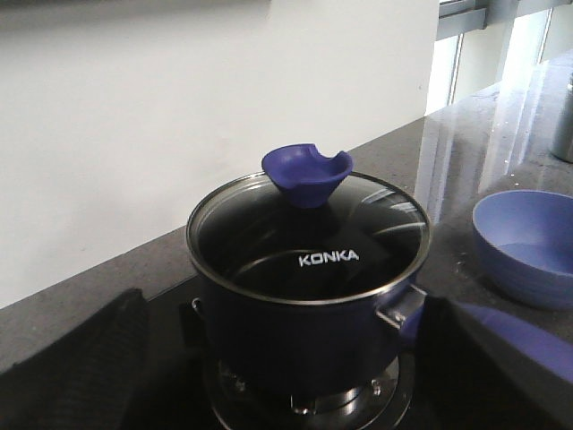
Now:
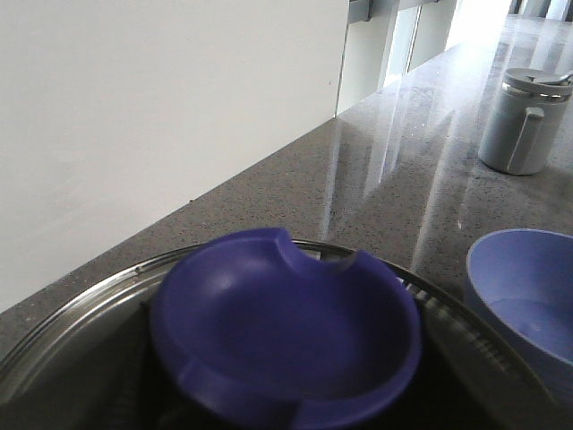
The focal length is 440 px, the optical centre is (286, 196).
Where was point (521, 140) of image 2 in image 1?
out of view
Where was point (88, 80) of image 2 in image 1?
[240, 89]
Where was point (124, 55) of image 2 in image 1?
[261, 74]
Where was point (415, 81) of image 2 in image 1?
[514, 85]
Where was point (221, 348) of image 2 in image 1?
[282, 172]
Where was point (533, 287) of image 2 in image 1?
[543, 237]
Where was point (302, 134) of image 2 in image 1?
[392, 129]
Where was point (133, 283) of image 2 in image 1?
[258, 178]
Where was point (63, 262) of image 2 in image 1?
hidden
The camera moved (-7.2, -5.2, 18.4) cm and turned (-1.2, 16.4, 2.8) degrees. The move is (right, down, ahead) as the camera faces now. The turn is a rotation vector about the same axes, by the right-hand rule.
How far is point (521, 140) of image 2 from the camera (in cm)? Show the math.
Same point in image 1: out of view, so can't triangulate
Estimated depth: about 55.7 cm
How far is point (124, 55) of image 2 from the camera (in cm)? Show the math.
Same point in image 1: (261, 74)
Lens distortion: small
Corrected for the turn = (261, 74) rotated by (1.2, -16.4, -2.8) degrees = (122, 61)
Parallax in y = 61 - 55 = 6 px, too small to triangulate
Estimated depth: about 34.4 cm
